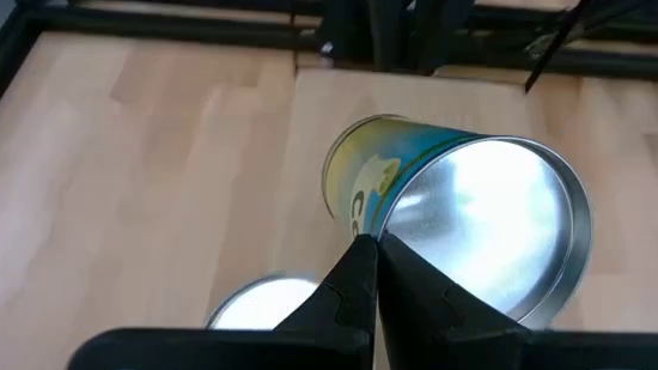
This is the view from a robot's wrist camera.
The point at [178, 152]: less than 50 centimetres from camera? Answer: yes
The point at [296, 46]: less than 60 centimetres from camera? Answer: yes
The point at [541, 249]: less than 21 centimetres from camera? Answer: yes
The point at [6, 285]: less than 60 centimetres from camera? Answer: yes
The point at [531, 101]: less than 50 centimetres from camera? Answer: yes
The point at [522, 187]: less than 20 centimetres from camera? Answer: yes
